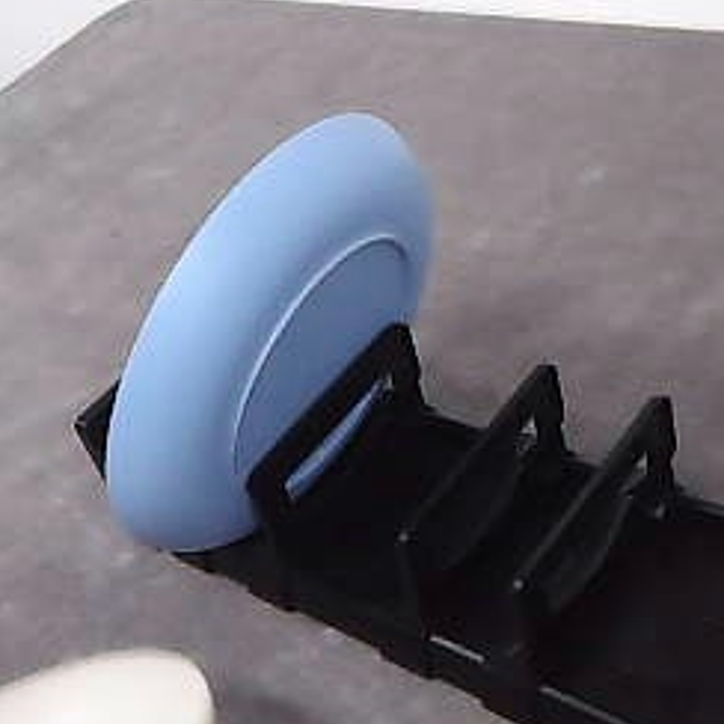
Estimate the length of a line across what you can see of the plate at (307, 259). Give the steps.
True size ≈ 18.4 cm
Edge pixels: (122, 518), (402, 142)
Apparent size = √((402 − 122)² + (518 − 142)²) = 469 px
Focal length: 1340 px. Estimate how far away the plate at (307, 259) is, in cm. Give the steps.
Depth = focal length × true size ÷ apparent size = 1340 × 18.4 ÷ 469 = 52.6 cm
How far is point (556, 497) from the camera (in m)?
0.56
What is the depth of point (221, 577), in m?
0.61
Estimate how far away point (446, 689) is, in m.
0.53
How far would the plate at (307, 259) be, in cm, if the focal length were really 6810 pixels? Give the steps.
Depth = focal length × true size ÷ apparent size = 6810 × 18.4 ÷ 469 = 267.2 cm
